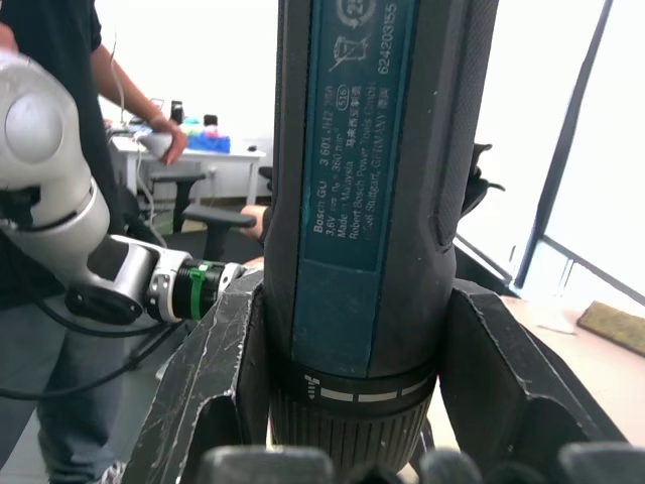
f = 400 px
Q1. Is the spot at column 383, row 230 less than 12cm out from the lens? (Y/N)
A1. Y

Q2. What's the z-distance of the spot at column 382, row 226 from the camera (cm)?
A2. About 6.4cm from the camera.

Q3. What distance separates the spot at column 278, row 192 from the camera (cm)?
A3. The spot at column 278, row 192 sits about 6.8cm away.

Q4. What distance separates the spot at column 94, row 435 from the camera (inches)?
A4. About 36.2in.

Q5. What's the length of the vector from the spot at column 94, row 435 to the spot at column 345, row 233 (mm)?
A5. Approximately 1109mm.

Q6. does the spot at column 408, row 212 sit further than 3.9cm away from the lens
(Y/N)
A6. Y

